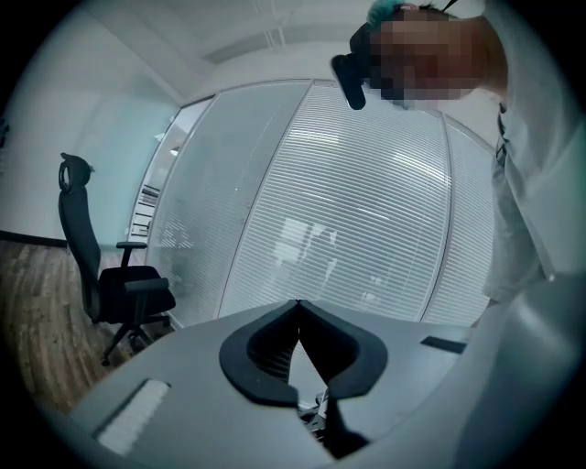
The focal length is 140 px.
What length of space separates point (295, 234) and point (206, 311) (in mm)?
819

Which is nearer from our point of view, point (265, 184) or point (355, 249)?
point (355, 249)

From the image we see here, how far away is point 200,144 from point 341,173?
1.258 m

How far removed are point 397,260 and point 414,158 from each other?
611 mm

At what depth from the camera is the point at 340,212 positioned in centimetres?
67.3

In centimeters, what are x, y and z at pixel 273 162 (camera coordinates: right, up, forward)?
(-12.9, 43.7, 79.4)

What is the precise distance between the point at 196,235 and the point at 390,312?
1.284 m

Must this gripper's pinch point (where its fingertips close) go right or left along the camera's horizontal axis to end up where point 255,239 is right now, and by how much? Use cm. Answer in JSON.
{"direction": "left", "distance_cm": 22.3}

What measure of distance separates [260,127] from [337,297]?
1.209 metres

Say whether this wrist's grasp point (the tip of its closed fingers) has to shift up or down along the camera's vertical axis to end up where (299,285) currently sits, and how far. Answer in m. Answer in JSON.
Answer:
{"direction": "down", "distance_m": 0.211}

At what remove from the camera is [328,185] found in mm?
702

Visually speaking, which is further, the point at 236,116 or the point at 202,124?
the point at 202,124

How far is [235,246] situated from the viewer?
782 millimetres

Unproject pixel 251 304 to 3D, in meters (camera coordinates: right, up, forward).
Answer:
(-0.244, -0.407, 0.718)

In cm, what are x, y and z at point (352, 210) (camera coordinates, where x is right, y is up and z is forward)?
(29.6, 11.6, 66.0)

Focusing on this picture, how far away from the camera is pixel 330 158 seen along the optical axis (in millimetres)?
716

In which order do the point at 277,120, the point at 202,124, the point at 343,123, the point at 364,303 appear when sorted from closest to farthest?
1. the point at 364,303
2. the point at 343,123
3. the point at 277,120
4. the point at 202,124

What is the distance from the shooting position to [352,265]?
2.066 feet

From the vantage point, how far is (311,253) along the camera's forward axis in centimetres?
68.0

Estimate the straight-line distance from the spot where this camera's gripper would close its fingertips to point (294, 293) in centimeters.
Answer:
62.0

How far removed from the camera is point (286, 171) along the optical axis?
766mm

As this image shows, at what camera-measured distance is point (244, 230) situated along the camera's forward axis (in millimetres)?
779

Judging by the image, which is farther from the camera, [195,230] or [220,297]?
[195,230]

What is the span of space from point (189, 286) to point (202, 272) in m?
0.205

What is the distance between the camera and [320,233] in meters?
0.683

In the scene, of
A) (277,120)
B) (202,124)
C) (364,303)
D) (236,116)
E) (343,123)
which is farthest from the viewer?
(202,124)

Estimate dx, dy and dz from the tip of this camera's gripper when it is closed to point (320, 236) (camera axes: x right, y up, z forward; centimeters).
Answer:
(12.5, 3.6, 57.1)
